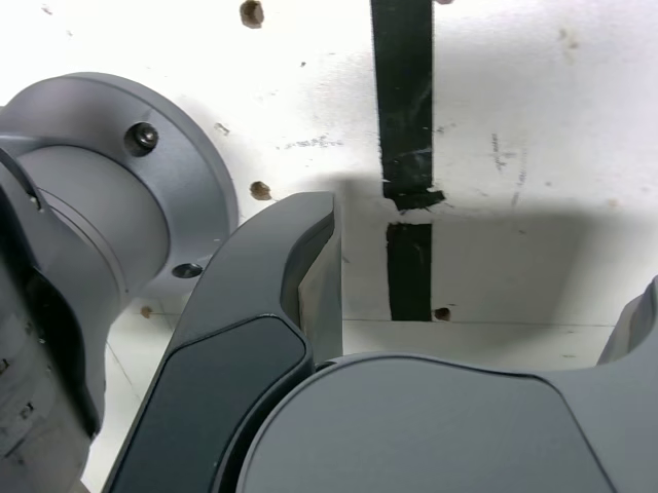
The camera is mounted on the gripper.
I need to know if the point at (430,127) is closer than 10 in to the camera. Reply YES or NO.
YES
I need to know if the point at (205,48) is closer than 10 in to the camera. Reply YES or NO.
YES
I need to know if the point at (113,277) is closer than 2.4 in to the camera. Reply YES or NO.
NO
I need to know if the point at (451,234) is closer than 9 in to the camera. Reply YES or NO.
YES
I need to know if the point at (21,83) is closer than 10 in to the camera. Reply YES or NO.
YES
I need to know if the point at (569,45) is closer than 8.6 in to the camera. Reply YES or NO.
YES
